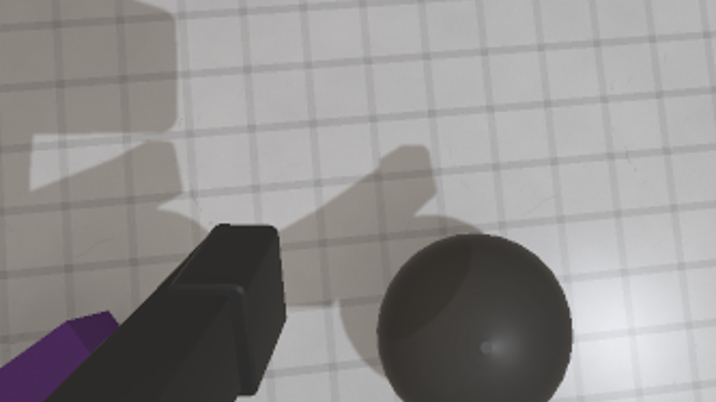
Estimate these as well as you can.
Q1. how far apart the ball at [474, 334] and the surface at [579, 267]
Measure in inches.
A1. 3.3

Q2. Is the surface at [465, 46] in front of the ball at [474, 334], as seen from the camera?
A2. no

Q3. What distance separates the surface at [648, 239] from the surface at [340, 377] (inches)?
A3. 5.3

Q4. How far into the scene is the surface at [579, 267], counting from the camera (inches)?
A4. 9.7

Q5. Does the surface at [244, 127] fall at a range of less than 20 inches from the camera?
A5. yes

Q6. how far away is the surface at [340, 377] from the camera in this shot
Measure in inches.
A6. 9.9

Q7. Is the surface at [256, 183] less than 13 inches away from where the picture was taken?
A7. yes

